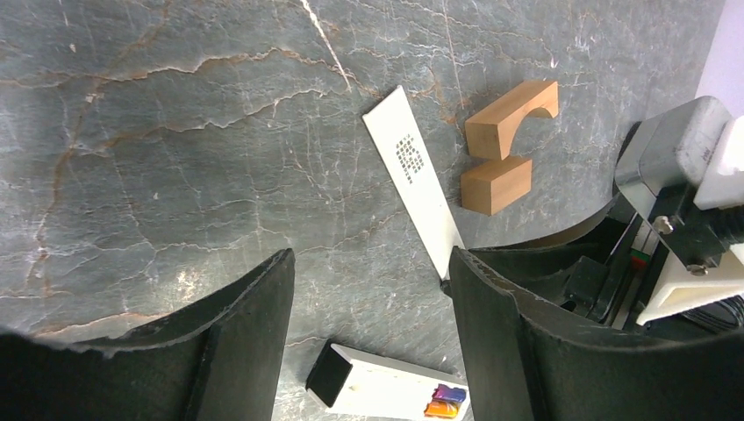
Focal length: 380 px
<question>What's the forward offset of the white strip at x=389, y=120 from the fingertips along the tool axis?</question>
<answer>Estimated 8.4cm.</answer>
